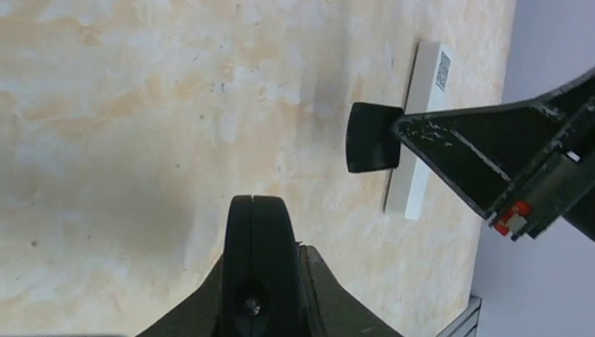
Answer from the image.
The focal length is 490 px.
**Camera distance of the spot at (x=407, y=73)?
(A) 15 cm (B) 42 cm (C) 25 cm (D) 9 cm**
(B)

**Camera distance of the spot at (x=94, y=251)?
(A) 19 cm (B) 9 cm (C) 6 cm (D) 13 cm**
(A)

**Camera distance of the spot at (x=470, y=261)?
(A) 70 cm (B) 134 cm (C) 256 cm (D) 490 cm**
(A)

**Camera distance of the spot at (x=404, y=187)?
(A) 23 cm (B) 41 cm**
(B)

